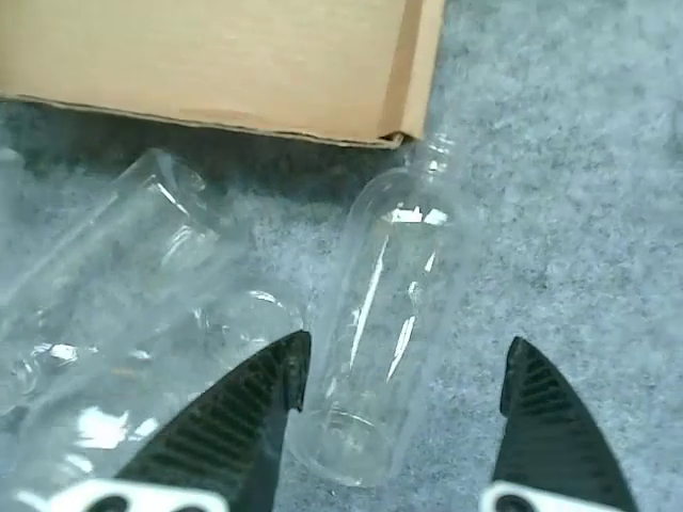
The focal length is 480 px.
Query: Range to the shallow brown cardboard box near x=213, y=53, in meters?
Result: About 0.161 meters.
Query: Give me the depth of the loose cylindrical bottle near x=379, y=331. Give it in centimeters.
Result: Maybe 17.7 centimeters.
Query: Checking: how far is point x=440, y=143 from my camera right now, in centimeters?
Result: Approximately 16.3 centimeters.
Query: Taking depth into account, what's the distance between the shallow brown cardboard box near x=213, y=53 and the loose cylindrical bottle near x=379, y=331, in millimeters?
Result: Straight line: 111 millimeters.
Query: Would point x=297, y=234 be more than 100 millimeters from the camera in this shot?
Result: yes
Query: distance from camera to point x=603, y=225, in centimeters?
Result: Approximately 16.5 centimeters.
